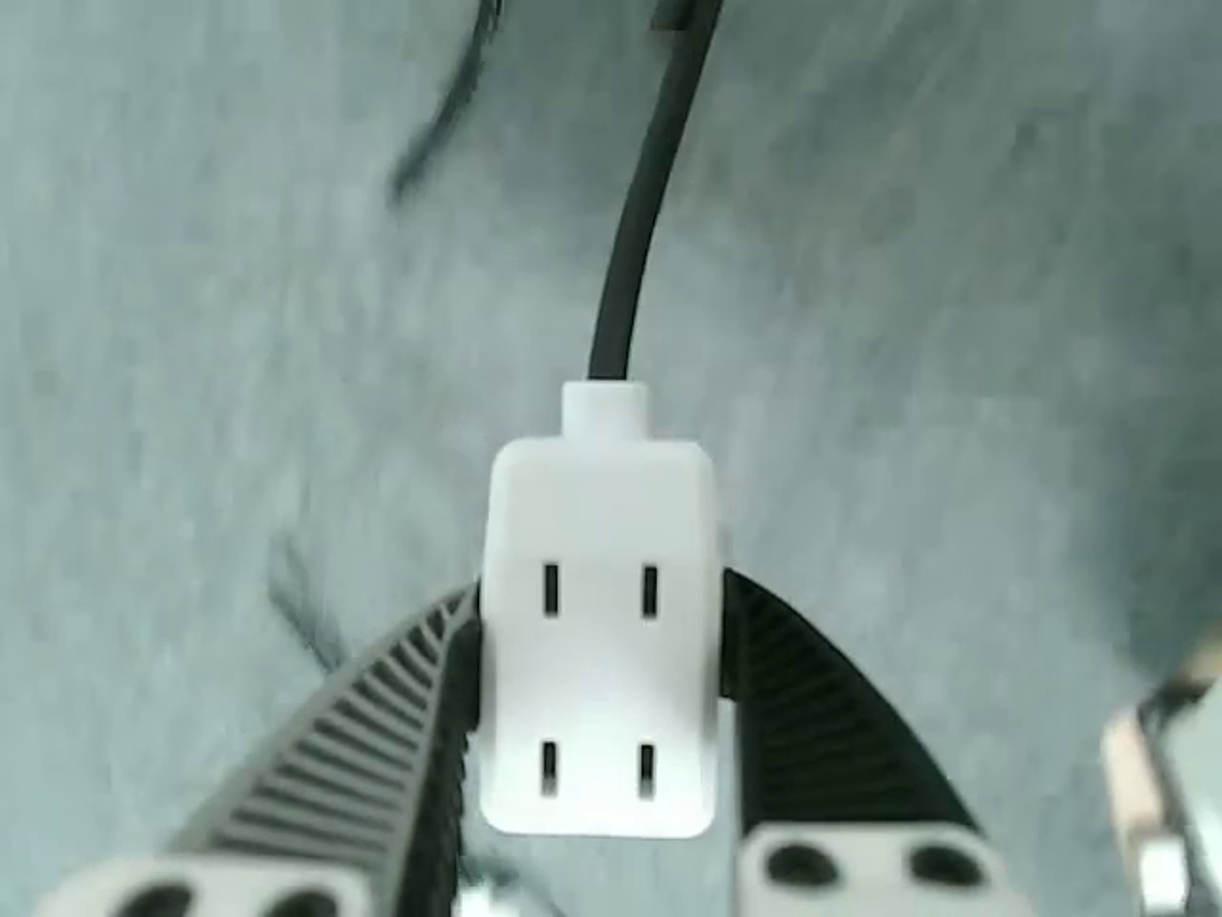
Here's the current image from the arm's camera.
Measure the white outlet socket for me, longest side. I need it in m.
0.062
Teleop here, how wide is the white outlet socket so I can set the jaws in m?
0.033
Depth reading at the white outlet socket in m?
0.116
